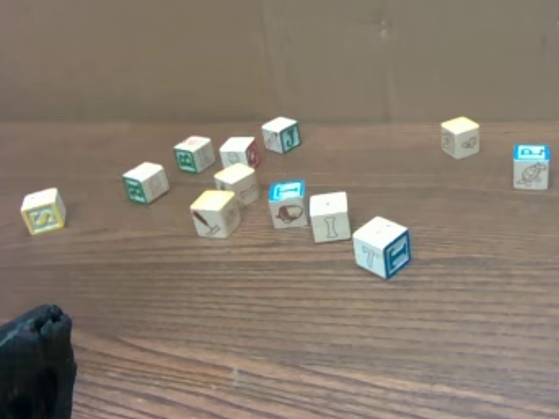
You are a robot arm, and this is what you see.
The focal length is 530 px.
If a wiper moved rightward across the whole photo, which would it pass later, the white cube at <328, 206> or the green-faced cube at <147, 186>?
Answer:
the white cube
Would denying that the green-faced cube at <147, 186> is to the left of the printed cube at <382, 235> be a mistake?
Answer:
yes
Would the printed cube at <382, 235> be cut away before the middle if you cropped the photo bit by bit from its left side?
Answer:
no
